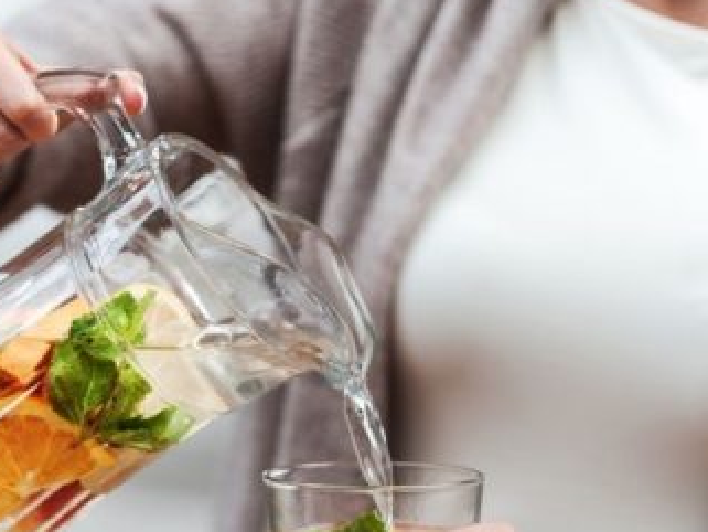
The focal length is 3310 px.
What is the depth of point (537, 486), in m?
1.584
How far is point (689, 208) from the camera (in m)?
1.564
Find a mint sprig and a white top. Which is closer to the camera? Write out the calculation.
Mint sprig: pixel (111, 378), depth: about 116.3 cm
White top: pixel (620, 296), depth: about 156.4 cm
Comparison: 116.3 < 156.4
Closer: mint sprig
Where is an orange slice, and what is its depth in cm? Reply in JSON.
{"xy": [5, 460], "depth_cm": 118.2}
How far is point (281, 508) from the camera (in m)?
1.214
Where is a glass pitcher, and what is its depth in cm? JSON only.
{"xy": [16, 402], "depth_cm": 117.3}
